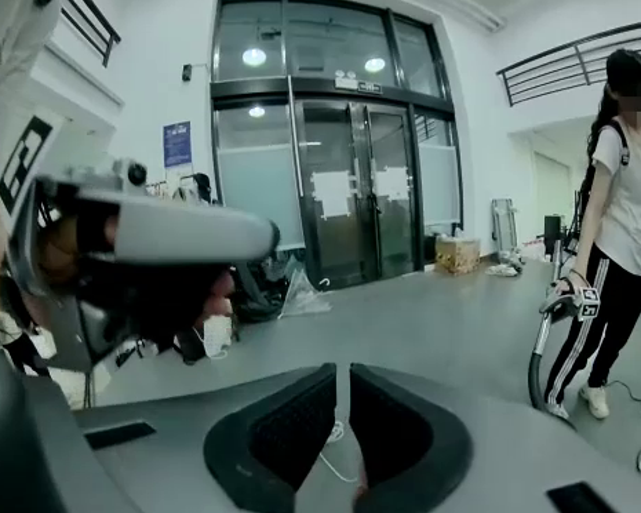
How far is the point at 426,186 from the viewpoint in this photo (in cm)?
293.7

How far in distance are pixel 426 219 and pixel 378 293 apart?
58.86 inches

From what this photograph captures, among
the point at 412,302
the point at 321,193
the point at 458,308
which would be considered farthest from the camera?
the point at 321,193

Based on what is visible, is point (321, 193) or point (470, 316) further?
point (321, 193)

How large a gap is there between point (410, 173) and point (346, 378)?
2.81m

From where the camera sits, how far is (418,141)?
9.156ft

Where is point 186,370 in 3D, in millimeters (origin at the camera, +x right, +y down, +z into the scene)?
(-1115, 922, 1448)

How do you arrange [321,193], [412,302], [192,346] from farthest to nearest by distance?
[321,193] → [412,302] → [192,346]

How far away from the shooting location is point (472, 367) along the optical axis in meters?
1.09

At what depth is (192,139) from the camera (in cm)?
182.8

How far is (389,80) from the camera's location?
256.4 cm

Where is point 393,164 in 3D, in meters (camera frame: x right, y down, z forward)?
(1.020, -1.312, 2.723)

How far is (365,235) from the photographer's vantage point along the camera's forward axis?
110.16 inches

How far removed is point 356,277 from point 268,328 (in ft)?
4.61

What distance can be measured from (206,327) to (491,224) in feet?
14.42

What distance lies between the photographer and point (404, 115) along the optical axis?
262.3cm

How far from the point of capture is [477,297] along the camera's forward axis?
77.66 inches

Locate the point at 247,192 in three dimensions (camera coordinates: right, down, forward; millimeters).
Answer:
(-870, -759, 2380)

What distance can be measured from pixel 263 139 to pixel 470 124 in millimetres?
3240

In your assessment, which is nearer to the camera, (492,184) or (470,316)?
(470,316)

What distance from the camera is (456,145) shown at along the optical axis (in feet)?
9.60

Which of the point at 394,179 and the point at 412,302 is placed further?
the point at 394,179

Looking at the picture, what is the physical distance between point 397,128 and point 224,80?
2372 mm
